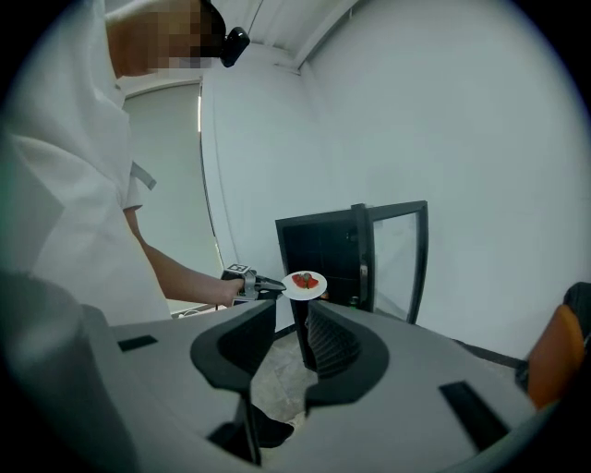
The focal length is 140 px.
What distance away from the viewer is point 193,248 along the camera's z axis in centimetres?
95.1

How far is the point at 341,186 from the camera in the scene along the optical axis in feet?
3.739

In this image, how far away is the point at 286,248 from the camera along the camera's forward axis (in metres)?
0.629

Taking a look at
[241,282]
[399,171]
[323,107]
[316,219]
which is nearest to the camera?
[241,282]

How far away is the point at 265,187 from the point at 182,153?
752 mm

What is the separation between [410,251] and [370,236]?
0.366 m

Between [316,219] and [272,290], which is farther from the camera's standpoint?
[316,219]

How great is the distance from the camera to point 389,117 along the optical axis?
0.662m

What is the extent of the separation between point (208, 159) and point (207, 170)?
8.1 centimetres

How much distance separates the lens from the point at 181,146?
815 millimetres

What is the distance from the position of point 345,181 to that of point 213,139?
3.493 feet

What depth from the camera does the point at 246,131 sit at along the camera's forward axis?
34.58 inches

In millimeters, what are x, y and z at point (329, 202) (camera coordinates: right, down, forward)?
(306, -296, 1248)

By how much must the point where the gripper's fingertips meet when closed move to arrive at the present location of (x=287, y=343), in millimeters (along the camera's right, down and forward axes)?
(-70, 956, 1003)

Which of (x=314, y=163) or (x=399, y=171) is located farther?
(x=314, y=163)

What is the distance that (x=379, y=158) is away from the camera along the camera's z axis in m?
0.817

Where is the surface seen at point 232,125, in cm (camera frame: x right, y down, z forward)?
(-47.3, -81.6, 82.7)

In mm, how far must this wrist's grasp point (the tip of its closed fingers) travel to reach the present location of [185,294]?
297

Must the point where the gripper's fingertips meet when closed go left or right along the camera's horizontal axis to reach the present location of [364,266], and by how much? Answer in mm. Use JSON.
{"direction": "right", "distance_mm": 220}

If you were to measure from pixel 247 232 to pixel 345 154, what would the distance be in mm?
984

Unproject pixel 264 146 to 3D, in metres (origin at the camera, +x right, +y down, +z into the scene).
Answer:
(-0.240, -0.678, 0.952)

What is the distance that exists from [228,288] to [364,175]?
3.614 feet

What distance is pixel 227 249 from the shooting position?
0.890 meters

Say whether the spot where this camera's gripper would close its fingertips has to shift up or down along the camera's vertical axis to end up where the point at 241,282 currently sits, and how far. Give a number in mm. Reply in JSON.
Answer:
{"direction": "down", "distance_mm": 75}

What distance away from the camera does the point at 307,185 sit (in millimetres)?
1137

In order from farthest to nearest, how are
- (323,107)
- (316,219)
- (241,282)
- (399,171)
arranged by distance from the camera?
(323,107), (399,171), (316,219), (241,282)

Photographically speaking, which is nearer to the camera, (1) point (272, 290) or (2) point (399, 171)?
(1) point (272, 290)
